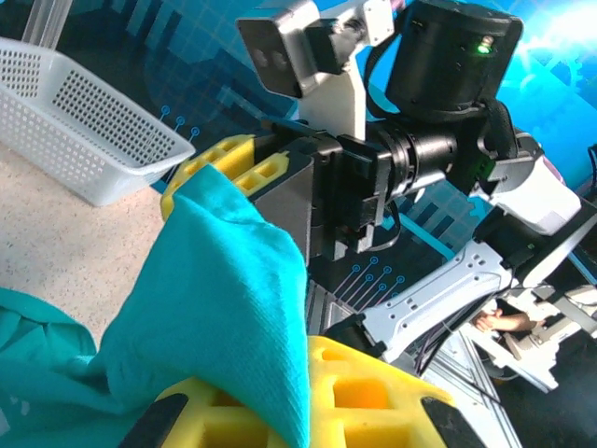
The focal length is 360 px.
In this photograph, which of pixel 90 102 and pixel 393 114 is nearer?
pixel 393 114

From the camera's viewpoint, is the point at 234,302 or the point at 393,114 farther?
the point at 393,114

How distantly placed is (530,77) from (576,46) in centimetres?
7.5

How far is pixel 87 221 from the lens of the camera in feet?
1.782

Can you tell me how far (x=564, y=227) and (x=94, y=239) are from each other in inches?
24.25

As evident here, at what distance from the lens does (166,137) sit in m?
0.737

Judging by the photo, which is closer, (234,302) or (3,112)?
(234,302)

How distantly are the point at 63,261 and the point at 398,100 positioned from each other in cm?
45.3

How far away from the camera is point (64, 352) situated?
14.25 inches

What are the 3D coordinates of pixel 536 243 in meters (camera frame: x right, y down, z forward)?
(0.289, 0.024, 0.436)

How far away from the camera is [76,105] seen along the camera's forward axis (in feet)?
2.385

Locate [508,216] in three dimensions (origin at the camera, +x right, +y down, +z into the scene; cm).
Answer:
(27.1, -1.0, 46.4)

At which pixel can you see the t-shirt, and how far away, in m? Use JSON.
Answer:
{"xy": [215, 299], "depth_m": 0.081}

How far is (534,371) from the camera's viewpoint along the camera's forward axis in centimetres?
116.7

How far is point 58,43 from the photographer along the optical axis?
0.721m

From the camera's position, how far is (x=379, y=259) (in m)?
0.774

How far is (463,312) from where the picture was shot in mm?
747

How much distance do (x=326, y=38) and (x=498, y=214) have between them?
0.403m
